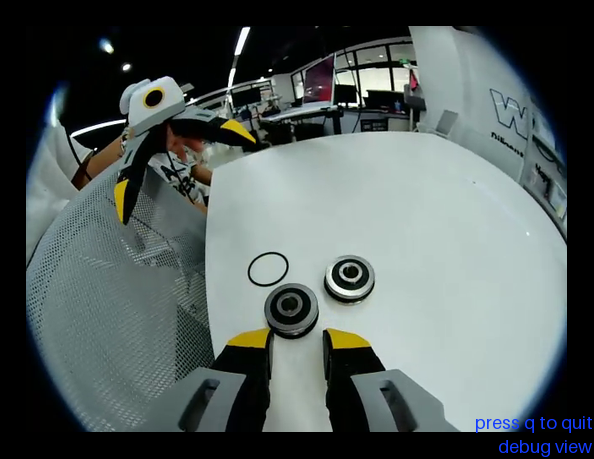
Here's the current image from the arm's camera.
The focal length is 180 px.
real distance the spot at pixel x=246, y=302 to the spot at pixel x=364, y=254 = 13 cm
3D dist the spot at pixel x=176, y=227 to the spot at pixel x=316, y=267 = 21 cm
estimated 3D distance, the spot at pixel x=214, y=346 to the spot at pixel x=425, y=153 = 67 cm
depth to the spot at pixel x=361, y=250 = 18 cm
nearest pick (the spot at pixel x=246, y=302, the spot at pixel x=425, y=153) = the spot at pixel x=246, y=302
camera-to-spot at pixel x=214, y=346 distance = 13 cm
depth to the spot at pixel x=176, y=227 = 22 cm
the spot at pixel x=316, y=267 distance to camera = 18 cm
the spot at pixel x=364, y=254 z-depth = 18 cm
